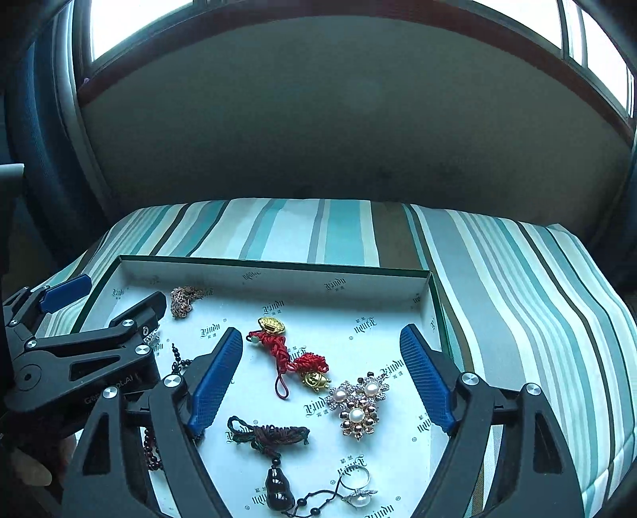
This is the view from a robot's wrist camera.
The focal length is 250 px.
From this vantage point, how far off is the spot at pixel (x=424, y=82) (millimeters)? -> About 371 mm.
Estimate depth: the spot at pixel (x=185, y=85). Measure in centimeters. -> About 38.3 cm.
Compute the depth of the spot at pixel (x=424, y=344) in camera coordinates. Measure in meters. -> About 0.094 m.
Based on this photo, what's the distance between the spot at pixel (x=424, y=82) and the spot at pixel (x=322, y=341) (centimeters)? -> About 53.0 cm.
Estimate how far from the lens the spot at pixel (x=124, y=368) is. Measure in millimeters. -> About 73 mm.
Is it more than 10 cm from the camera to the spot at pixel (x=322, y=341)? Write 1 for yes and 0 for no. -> 1
